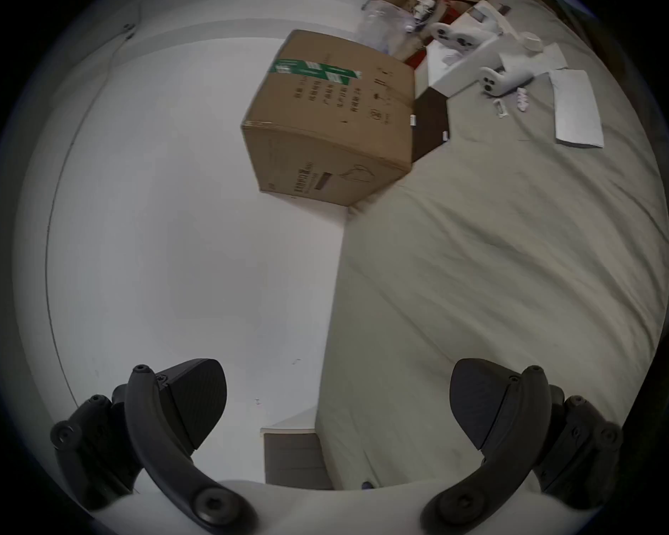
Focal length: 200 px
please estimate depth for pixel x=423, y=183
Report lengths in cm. About 40.7 centimetres.
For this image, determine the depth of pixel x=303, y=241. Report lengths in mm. Depth: 1060 millimetres.
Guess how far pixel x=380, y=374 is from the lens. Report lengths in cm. The depth is 51.3 centimetres.
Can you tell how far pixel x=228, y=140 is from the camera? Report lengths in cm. Close to 88.8 centimetres.
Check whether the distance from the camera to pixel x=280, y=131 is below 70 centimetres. yes
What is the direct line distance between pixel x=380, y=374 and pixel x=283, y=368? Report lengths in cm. Close to 76.4 centimetres.
